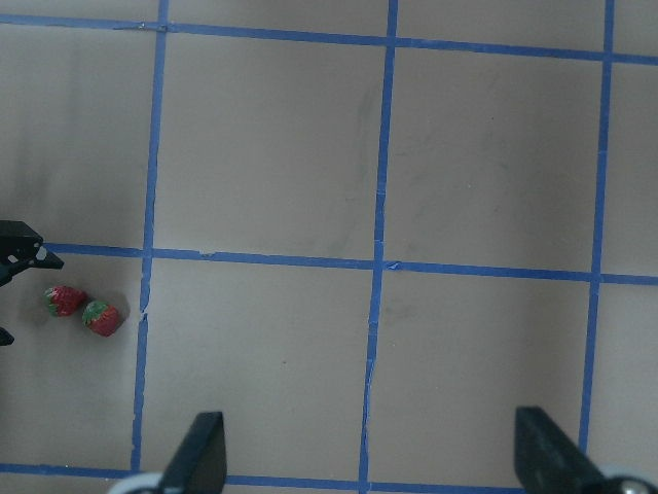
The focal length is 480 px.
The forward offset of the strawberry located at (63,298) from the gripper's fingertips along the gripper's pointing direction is 0.31 metres.
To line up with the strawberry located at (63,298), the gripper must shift left.
